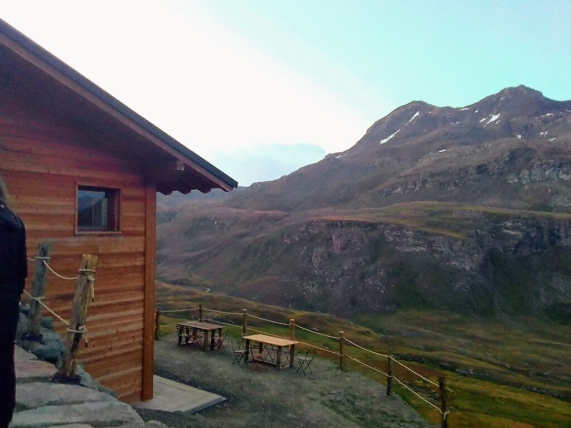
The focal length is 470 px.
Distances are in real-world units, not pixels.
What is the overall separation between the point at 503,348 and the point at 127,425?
32084 mm

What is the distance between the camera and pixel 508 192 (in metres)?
61.4

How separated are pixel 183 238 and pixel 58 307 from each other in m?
64.6

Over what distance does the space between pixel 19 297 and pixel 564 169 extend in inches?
2704

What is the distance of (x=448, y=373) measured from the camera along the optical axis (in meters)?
24.0

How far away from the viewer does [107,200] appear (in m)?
9.48

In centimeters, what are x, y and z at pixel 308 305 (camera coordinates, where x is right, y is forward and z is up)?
(207, 4278, -834)

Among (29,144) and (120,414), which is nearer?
(120,414)

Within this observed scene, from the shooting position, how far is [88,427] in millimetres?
4348

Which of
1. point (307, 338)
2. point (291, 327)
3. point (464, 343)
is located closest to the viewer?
point (291, 327)

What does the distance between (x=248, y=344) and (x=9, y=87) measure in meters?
11.5

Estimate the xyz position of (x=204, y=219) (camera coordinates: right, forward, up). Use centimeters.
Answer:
(-1312, 7562, -86)

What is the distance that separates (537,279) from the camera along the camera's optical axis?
43219 millimetres

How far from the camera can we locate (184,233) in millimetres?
73688

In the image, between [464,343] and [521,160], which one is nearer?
[464,343]

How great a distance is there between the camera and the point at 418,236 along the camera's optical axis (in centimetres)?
4609

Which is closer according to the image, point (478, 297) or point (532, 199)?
point (478, 297)

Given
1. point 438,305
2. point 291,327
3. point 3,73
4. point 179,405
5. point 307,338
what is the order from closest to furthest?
point 3,73 < point 179,405 < point 291,327 < point 307,338 < point 438,305

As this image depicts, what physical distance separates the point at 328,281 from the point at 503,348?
17274 millimetres

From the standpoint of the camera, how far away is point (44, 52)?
22.8 feet

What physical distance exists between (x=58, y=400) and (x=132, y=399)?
5.40 meters

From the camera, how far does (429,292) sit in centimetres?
4097

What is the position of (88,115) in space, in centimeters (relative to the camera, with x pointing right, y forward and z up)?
(-353, 838, 177)
